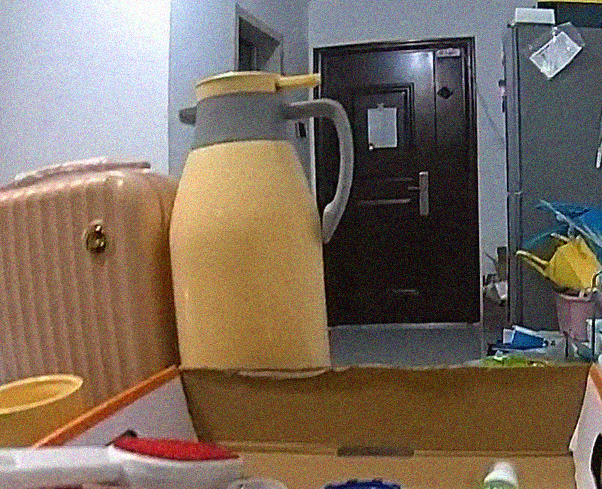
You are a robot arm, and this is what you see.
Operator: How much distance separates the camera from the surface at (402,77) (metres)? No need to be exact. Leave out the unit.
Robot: 4.8
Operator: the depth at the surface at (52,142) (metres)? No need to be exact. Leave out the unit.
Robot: 3.1
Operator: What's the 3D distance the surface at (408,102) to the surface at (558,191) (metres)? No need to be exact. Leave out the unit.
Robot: 2.1
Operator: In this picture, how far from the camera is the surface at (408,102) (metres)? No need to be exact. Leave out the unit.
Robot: 4.8
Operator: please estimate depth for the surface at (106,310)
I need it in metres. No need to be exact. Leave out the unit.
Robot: 0.6
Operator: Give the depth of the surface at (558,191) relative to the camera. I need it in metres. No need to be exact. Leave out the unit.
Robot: 2.9
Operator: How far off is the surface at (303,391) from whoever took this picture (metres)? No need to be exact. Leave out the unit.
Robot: 0.5
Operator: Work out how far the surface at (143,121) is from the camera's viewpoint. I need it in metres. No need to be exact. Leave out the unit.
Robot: 3.0
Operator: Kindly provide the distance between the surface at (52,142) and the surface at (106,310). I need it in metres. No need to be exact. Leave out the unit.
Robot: 2.8
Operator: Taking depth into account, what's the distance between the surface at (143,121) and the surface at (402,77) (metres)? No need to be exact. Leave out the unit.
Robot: 2.4
